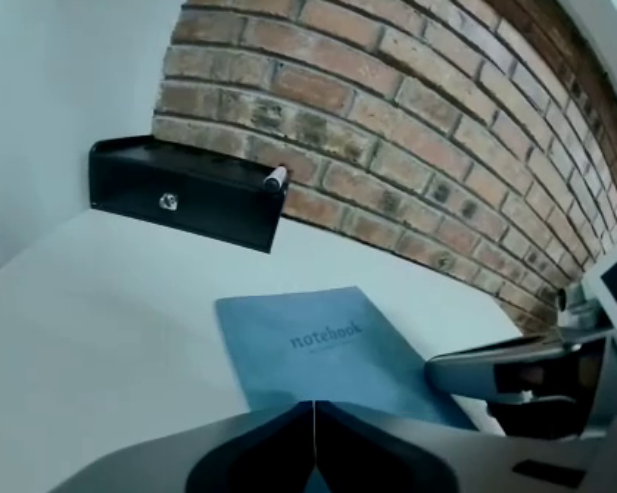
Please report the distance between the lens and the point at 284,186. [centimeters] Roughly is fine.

25

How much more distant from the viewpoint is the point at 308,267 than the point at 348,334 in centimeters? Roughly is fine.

9

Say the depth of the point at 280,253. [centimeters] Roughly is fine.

27

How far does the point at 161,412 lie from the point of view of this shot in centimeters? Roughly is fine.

8

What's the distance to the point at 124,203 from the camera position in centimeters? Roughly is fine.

22

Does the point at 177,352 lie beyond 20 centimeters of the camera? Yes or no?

No

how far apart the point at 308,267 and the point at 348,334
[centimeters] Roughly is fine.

11

